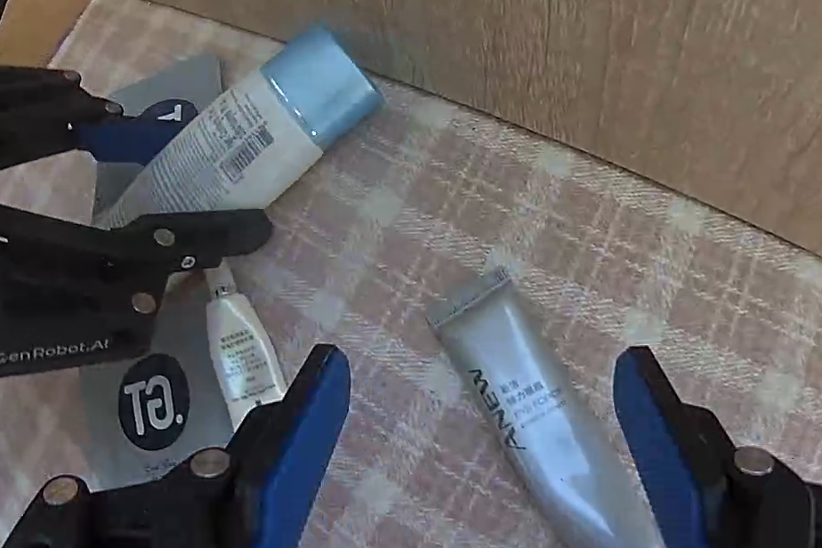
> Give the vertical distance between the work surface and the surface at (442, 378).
0 mm
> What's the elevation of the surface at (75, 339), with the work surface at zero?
74 mm
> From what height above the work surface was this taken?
152 mm
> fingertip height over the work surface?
20 mm
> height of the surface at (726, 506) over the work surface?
69 mm
